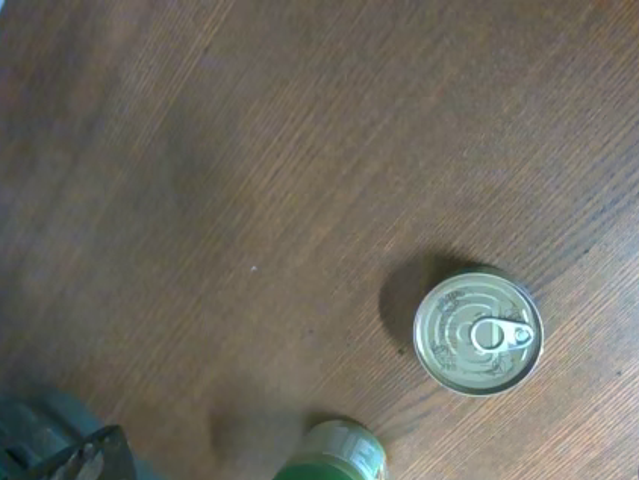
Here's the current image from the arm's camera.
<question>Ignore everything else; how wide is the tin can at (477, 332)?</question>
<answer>7.5 cm</answer>
